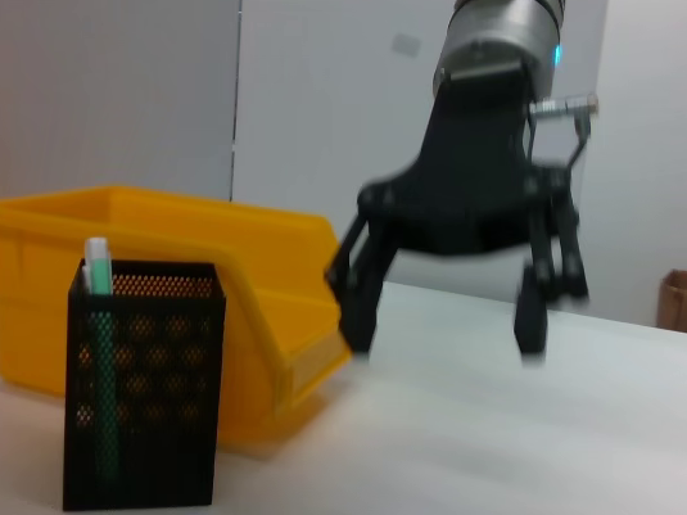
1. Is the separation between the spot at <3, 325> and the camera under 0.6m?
yes
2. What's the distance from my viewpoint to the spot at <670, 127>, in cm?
250.6cm
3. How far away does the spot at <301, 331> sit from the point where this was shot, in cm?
55.5cm
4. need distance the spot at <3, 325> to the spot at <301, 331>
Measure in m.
0.195m
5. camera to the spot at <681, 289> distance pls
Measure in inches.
96.6in
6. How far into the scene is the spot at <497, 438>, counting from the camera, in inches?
19.8in
